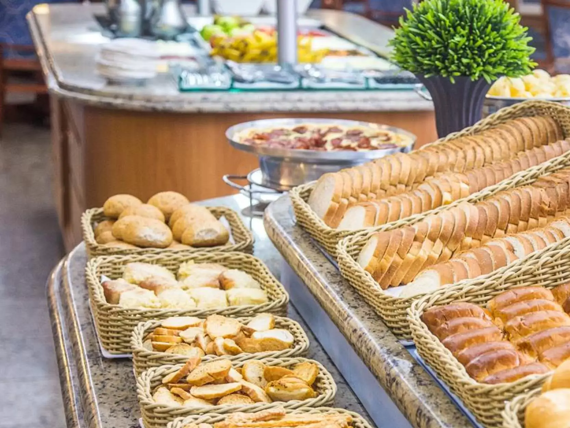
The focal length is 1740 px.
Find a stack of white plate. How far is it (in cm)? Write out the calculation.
Pixel: (128, 60)
Endpoints: (96, 63), (159, 57)
Size in the image = sqrt((159 - 96)^2 + (63 - 57)^2) = 63 px
Actual size: about 17.1 cm
Depth = focal length * actual size / size in the image = 1740 * 17.1 / 63 = 472.3 cm
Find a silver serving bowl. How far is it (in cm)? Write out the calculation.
Pixel: (307, 159)
Endpoints: (235, 147), (412, 147)
Size in the image = 412 - 235 = 177 px
Actual size: about 35.3 cm
Depth = focal length * actual size / size in the image = 1740 * 35.3 / 177 = 347.0 cm
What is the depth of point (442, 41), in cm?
318.6
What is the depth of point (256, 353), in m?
2.666
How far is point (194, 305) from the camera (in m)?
2.883
